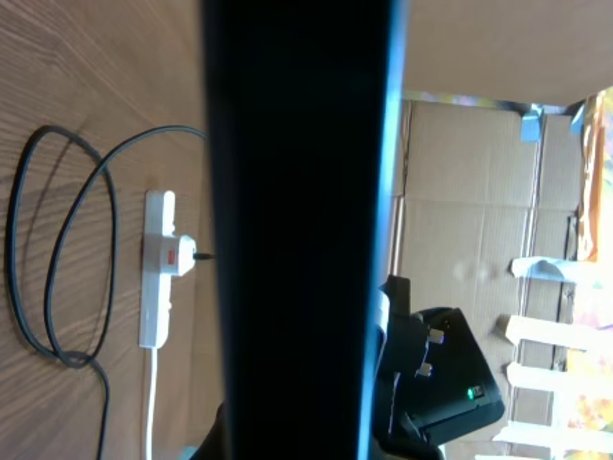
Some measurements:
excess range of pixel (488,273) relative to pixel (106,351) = 21.7 inches
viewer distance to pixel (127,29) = 18.0 inches
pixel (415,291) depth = 39.5 inches
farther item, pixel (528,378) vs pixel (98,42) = pixel (528,378)
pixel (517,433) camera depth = 41.1 inches
